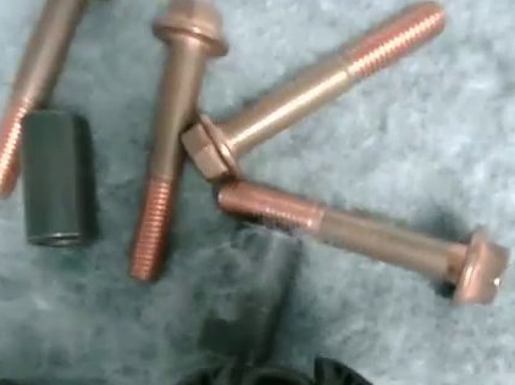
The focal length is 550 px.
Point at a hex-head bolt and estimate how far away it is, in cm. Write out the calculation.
Location: (217, 145)
Edge pixels: (193, 160), (442, 29)
Size in the image = sqrt((442 - 193)^2 + (160 - 29)^2) = 281 px
True size: about 7.4 cm
Distance = focal length * true size / size in the image = 550 * 7.4 / 281 = 14.5 cm
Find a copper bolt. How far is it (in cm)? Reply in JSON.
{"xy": [43, 56], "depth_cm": 15.1}
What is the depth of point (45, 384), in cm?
15.3
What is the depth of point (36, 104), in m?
0.152
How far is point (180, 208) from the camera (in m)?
0.152
